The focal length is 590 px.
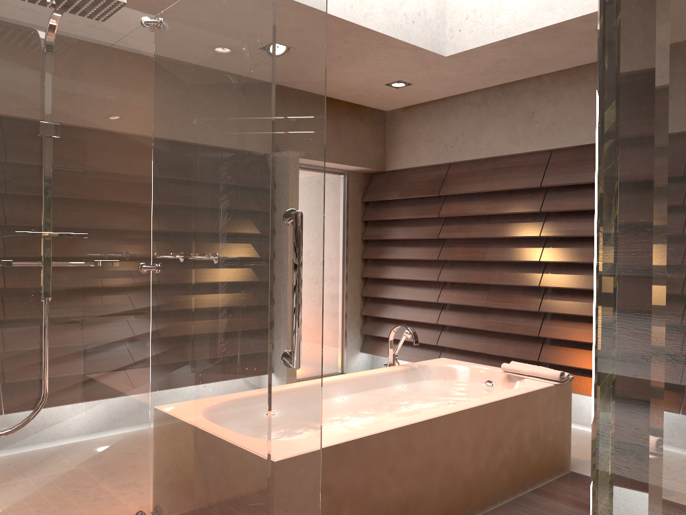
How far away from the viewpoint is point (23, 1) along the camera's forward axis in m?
1.37

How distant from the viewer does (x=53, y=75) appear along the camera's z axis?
1388 mm

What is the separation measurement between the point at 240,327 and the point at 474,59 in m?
3.12

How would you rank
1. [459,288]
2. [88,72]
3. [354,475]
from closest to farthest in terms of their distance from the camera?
1. [88,72]
2. [354,475]
3. [459,288]

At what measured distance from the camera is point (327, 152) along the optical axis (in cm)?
533

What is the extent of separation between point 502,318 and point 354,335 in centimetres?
165

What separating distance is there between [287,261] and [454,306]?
385 centimetres

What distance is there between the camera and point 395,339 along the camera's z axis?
5.73 metres

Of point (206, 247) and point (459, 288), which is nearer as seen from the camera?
point (206, 247)

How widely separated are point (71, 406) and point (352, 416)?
5.25 feet

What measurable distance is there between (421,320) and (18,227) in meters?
4.31

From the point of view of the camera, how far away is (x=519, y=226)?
15.4 ft

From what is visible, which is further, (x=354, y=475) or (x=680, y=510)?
(x=354, y=475)

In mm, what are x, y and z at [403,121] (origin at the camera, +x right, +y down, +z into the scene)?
(577, -1291, 5654)

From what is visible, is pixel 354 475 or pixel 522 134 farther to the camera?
pixel 522 134

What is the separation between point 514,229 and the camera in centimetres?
470

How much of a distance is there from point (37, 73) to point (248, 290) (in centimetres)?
71

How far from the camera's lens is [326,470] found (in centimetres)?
210

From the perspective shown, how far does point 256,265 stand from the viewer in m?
1.53

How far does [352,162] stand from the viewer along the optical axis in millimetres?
5534

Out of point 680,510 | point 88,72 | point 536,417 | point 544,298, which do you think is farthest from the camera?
point 544,298

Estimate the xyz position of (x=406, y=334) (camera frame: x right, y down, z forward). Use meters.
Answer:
(0.39, 0.47, 3.66)

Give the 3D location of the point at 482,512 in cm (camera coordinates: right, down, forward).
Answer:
(64, 117, 273)
